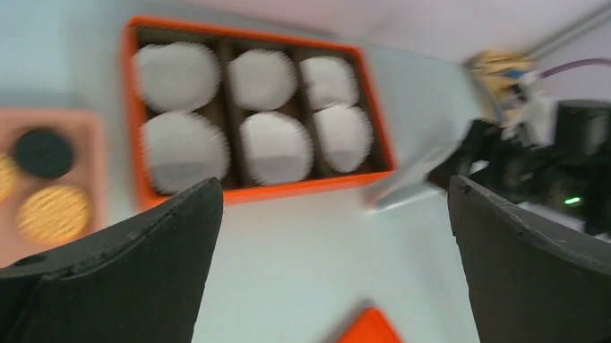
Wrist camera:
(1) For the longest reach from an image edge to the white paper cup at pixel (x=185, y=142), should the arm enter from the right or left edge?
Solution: right
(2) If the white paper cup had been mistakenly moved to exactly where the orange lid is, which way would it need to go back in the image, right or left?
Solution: left
